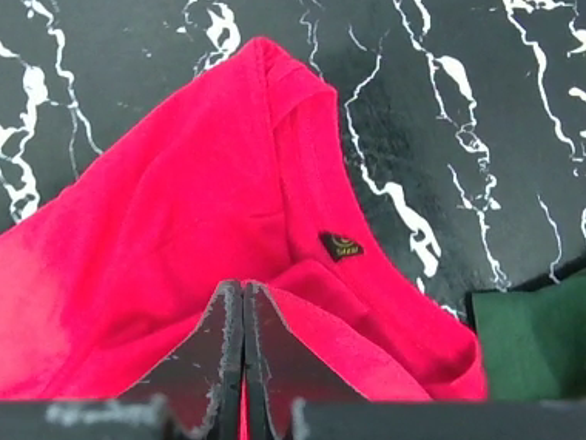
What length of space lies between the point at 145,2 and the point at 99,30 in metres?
0.029

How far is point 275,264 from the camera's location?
0.306m

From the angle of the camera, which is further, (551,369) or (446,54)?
(446,54)

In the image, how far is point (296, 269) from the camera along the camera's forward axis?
30.1cm

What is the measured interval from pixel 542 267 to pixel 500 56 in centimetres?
11.2

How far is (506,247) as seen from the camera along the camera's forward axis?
1.048 feet

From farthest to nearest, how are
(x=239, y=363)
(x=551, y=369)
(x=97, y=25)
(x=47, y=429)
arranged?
(x=97, y=25), (x=551, y=369), (x=239, y=363), (x=47, y=429)

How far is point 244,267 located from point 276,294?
0.023 metres

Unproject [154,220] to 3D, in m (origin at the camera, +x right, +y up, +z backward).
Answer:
(-0.070, 0.000, -0.303)

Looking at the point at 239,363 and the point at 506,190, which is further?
the point at 506,190

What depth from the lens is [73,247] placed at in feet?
0.989

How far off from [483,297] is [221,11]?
0.658 ft

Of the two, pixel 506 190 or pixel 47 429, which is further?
pixel 506 190

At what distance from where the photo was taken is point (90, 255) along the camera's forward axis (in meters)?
0.302

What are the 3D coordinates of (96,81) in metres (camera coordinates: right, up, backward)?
(-0.106, 0.075, -0.318)

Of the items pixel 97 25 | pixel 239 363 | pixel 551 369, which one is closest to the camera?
pixel 239 363

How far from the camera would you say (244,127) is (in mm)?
304

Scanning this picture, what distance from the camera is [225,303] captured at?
127 millimetres

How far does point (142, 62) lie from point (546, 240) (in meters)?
0.231

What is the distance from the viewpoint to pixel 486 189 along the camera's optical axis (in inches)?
12.63

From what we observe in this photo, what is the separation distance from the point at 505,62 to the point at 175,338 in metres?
0.222

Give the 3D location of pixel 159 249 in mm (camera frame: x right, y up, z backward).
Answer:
(-68, -15, -301)

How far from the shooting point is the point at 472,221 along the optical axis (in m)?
0.320
